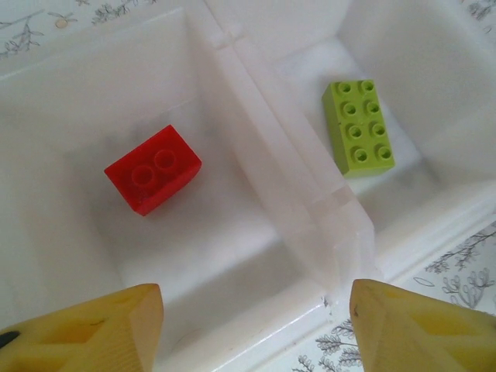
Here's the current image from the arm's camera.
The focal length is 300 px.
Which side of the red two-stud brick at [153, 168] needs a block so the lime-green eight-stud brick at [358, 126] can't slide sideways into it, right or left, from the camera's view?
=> Right.
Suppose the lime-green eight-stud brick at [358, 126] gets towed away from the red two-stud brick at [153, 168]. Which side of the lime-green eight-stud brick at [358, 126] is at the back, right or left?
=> Left.
